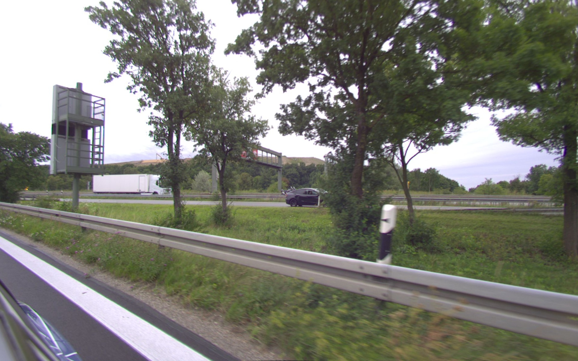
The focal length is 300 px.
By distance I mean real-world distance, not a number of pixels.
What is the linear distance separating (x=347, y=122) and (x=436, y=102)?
1.64 meters

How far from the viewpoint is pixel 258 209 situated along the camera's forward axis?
951 inches

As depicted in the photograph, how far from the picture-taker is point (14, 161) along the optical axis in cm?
2793

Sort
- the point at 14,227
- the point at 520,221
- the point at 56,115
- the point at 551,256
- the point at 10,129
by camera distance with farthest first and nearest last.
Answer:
the point at 10,129, the point at 520,221, the point at 551,256, the point at 56,115, the point at 14,227

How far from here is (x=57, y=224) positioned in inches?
363

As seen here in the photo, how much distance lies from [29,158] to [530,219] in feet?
136

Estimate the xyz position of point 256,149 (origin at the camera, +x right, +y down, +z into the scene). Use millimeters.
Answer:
(-1997, -2082, 21685)

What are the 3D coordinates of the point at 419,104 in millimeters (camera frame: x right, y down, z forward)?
(2580, -1386, 5728)

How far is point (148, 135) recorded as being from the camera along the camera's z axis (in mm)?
10894

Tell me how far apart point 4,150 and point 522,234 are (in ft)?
147

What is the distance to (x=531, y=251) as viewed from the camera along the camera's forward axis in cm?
1388

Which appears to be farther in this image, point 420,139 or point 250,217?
point 250,217

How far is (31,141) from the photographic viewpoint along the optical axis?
94.6 feet

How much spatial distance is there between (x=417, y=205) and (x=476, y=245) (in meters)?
14.4

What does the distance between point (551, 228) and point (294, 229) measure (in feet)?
44.3

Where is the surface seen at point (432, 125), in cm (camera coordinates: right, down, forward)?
(386, -136, 783)

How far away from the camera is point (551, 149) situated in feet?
51.2

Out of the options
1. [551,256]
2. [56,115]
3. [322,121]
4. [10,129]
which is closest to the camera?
[322,121]

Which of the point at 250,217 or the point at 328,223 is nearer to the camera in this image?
the point at 328,223

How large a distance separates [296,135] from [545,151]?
52.4 ft

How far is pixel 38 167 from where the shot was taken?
101ft

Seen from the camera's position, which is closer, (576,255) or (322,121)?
(322,121)

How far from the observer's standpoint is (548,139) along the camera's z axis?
13.1 metres
